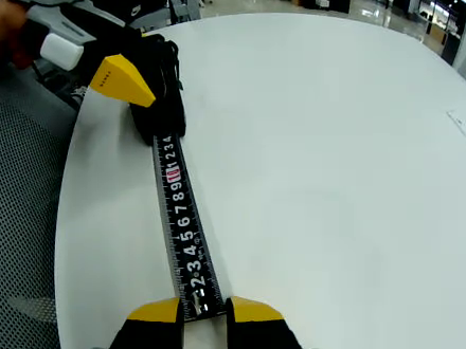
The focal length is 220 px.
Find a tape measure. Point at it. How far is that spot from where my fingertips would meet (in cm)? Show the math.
Where the fingertips would meet: at (213, 296), depth ~ 12.5 cm
Tape measure: at (195, 280), depth ~ 12.1 cm
Ahead = object depth - fingertip depth = 12.1 - 12.5 = -0.4 cm
Right of the fingertips ~ -1.1 cm
Down from the fingertips ~ -1.3 cm
Distance = sqrt(ahead**2 + right**2 + down**2) = sqrt((-0.4)**2 + (-1.1)**2 + (-1.3)**2) = 1.7 cm
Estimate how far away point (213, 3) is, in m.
2.899
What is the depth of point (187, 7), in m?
0.712
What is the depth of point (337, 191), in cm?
15.5
